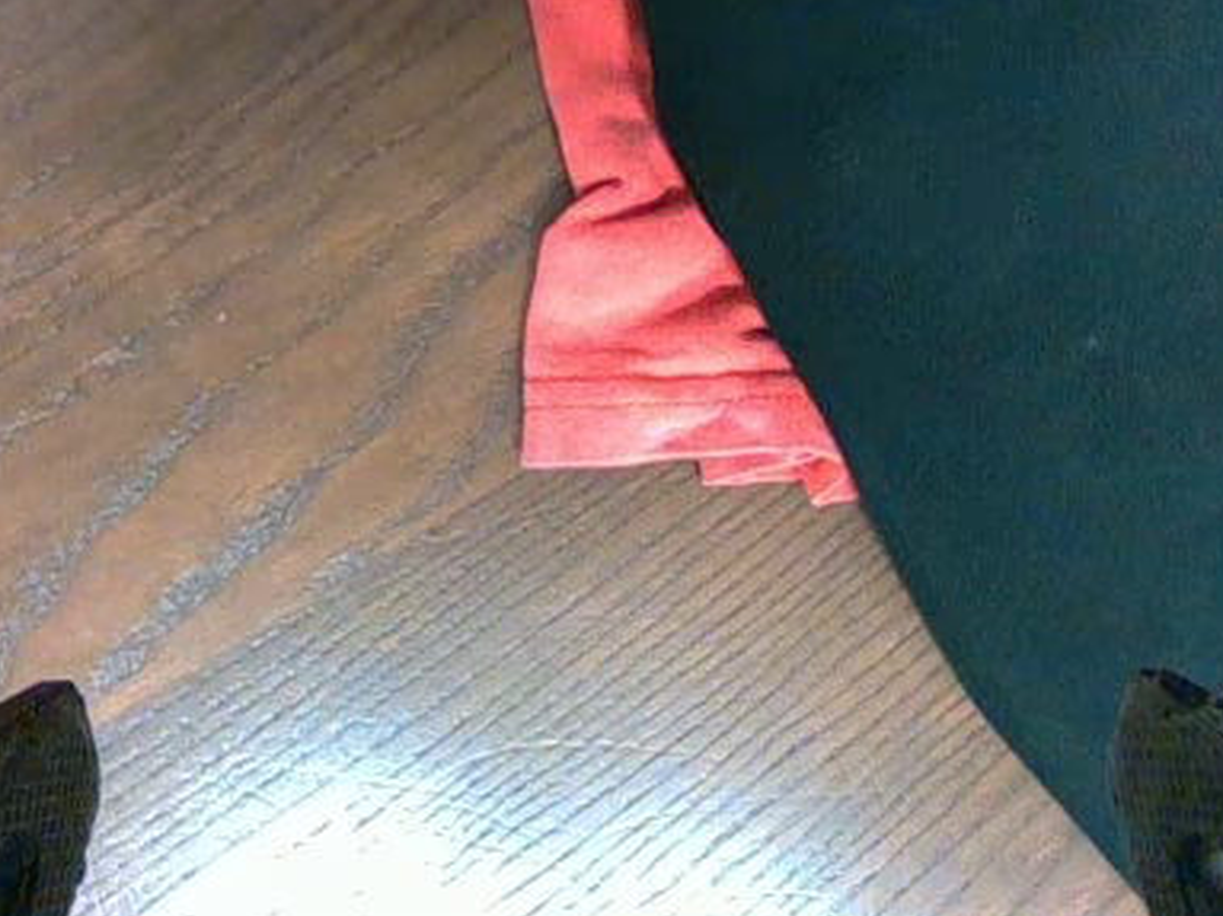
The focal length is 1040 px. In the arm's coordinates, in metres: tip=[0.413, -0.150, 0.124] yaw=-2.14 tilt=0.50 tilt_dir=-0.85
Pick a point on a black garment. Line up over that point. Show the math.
Black garment: pixel (1147, 87)
Where the gripper would land: (504, 575)
Error right in the picture ≈ 0.148 m
Error up in the picture ≈ 0.112 m
Picture right, in the arm's axes = (cos(yaw), sin(yaw)) = (cos(-2.14), sin(-2.14)) = (-0.539, -0.842)
Picture up, in the arm's axes = (-sin(yaw), cos(yaw)) = (0.842, -0.539)
Move = error right * picture right + error up * picture up = 0.148 * (-0.539, -0.842) + 0.112 * (0.842, -0.539) = (0.015, -0.185) m
Goal = tip + move = (0.413, -0.150) + (0.015, -0.185) = (0.428, -0.335) m
Distance to move = sqrt(0.015^2 + (-0.185)^2) = 0.186 m
Lined up before moving (within 0.02 m)? 0.186 >= 0.02, so no
